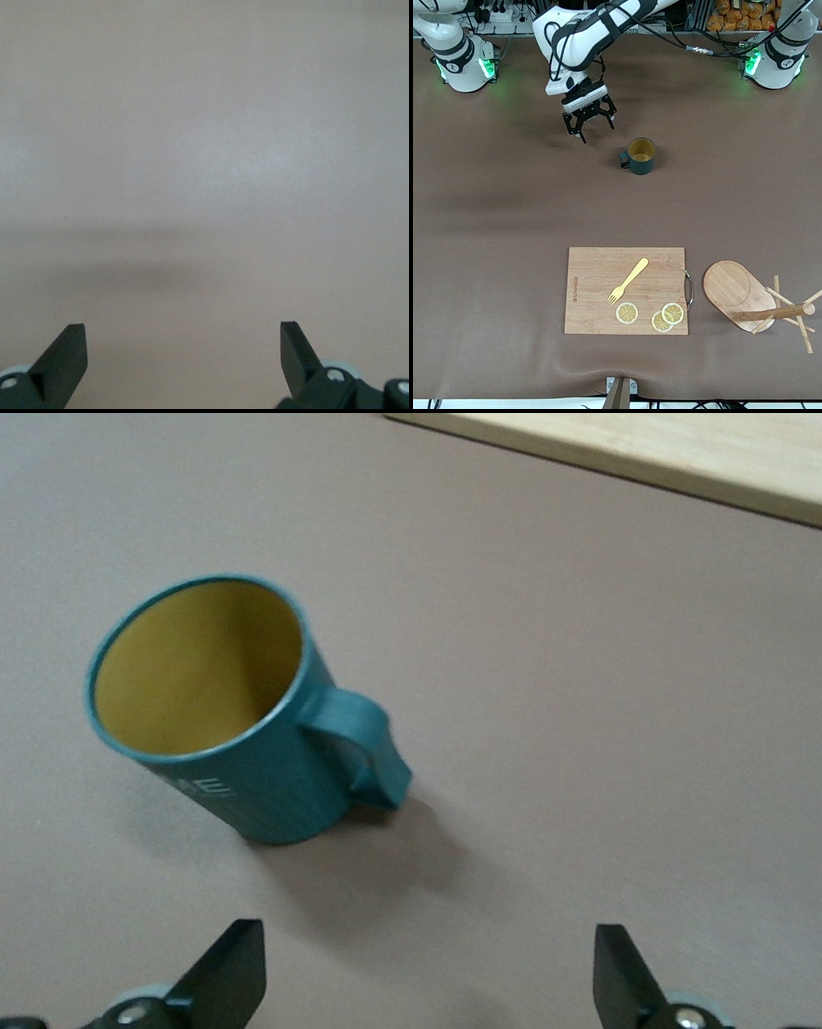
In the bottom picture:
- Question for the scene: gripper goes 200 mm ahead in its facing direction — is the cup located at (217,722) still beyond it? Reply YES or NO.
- NO
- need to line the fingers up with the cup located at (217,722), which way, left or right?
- left
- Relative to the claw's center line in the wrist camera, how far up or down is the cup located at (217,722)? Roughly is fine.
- 63 mm up
